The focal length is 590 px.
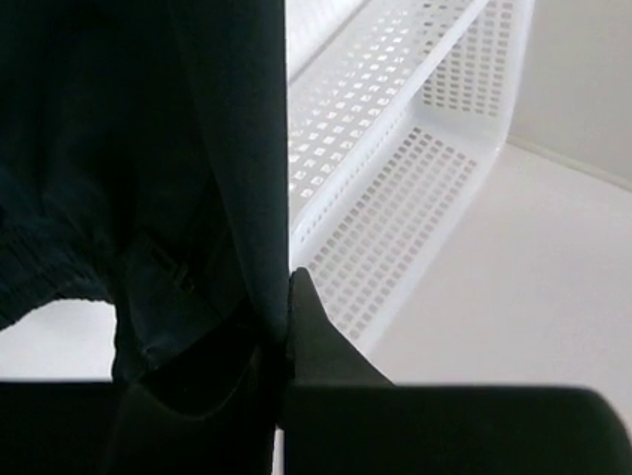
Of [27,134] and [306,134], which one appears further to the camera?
[306,134]

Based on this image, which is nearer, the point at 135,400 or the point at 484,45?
the point at 135,400

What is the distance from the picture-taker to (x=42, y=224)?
7.87 inches

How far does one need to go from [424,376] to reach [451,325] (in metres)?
0.055

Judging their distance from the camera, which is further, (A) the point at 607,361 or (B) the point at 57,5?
(A) the point at 607,361

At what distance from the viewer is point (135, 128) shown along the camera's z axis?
0.611ft

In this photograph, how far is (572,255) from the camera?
0.571 meters

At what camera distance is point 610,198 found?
0.594 m

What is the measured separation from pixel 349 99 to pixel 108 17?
22.8 cm

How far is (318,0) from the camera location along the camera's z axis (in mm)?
416

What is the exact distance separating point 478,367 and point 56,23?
1.506 feet

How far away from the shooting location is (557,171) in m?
0.619

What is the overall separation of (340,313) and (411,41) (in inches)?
10.31

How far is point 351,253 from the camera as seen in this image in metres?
0.582

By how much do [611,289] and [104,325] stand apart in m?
0.443

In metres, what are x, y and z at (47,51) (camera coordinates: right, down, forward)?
(-0.085, -0.059, 0.182)

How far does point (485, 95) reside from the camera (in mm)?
581

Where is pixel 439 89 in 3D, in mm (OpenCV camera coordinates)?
(129, -155, 608)

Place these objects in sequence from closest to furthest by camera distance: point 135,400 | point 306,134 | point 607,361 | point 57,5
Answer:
point 135,400 < point 57,5 < point 306,134 < point 607,361

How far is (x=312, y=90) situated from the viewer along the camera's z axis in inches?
16.22

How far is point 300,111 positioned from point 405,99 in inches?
3.04

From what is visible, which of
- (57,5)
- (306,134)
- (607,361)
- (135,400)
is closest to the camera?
(135,400)

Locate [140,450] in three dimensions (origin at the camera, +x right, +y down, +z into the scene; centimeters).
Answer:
(-1.1, 1.4, 3.9)
